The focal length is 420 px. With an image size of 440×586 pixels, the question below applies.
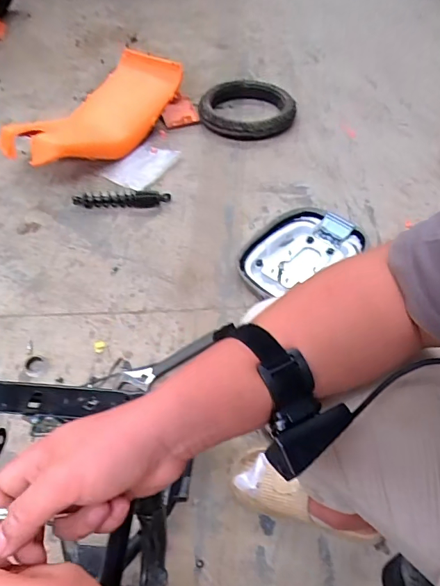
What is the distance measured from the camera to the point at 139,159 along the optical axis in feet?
4.61

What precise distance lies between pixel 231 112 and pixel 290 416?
1.45 metres

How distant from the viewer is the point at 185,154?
144.0cm

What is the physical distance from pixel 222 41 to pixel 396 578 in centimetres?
221.7

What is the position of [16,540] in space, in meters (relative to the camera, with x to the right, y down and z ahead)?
(-0.121, 0.147, 0.240)

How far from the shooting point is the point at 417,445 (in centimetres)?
37.0

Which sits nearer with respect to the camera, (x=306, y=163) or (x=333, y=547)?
(x=333, y=547)

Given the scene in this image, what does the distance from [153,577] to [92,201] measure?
1.01 meters

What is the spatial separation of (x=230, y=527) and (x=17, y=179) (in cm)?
120.8

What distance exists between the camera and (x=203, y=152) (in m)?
1.46

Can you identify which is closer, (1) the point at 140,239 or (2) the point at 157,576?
(2) the point at 157,576

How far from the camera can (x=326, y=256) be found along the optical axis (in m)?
1.13

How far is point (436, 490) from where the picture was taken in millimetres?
375

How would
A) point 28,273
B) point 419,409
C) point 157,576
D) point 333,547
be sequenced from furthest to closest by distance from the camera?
point 28,273 → point 333,547 → point 157,576 → point 419,409

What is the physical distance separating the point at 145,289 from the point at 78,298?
0.551 feet

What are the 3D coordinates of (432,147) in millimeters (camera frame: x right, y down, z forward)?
(724, -495, 1454)

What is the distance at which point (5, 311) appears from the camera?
1.01 metres

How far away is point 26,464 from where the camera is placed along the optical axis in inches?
11.11

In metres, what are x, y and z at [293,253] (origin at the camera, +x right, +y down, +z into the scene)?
(0.197, -0.104, 1.122)

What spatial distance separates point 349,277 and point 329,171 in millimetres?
1171

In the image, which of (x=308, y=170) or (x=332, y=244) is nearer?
(x=332, y=244)

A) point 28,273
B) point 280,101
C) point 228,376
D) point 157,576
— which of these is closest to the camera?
point 228,376

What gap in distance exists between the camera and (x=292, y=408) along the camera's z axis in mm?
309
